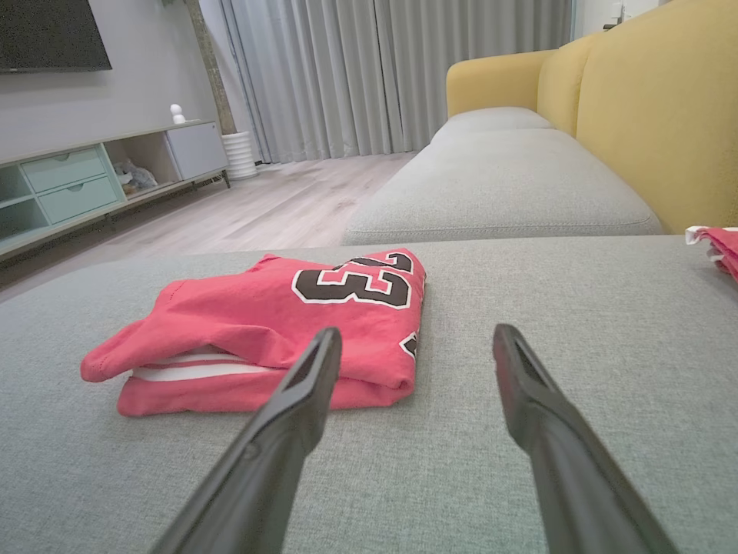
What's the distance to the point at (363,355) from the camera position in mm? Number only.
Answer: 217
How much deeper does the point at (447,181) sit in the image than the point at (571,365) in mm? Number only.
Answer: 549
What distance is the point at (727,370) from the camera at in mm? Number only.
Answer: 192
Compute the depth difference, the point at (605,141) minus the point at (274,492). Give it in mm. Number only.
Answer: 939
